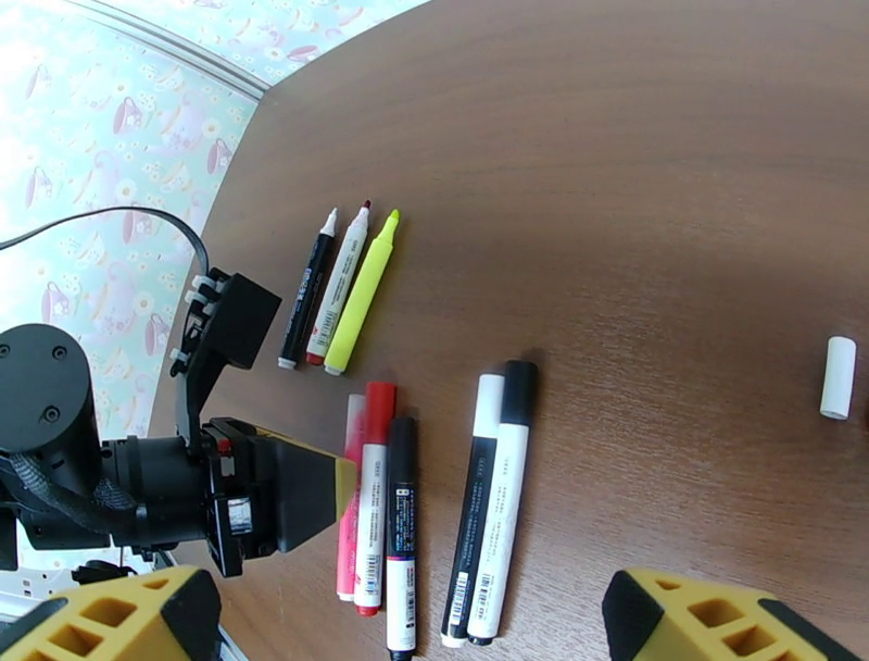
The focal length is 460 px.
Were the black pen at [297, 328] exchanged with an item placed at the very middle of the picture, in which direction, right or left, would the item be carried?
Left.
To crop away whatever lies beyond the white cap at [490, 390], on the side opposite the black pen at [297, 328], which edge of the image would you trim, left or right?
Right.
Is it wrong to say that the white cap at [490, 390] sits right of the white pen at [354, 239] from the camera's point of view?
No.
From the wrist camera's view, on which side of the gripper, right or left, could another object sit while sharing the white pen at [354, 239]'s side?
Left.
